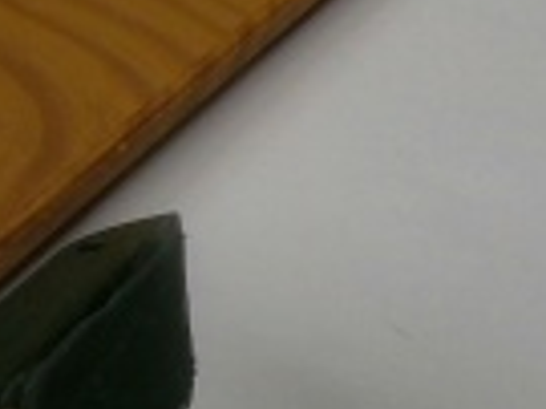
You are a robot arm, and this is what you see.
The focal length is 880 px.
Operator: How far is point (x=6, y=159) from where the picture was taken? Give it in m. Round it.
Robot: Point (x=6, y=159) sits 0.19 metres from the camera.
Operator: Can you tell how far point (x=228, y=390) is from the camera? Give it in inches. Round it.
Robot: Measured from the camera, point (x=228, y=390) is 6 inches away.
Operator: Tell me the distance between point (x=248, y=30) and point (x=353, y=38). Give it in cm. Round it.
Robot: Point (x=353, y=38) lies at a distance from point (x=248, y=30) of about 3 centimetres.
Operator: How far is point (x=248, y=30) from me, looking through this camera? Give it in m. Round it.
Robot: In camera coordinates, point (x=248, y=30) has a depth of 0.19 metres.
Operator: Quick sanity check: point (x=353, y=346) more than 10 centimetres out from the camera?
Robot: yes
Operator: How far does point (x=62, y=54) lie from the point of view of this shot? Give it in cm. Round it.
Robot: Measured from the camera, point (x=62, y=54) is 20 centimetres away.
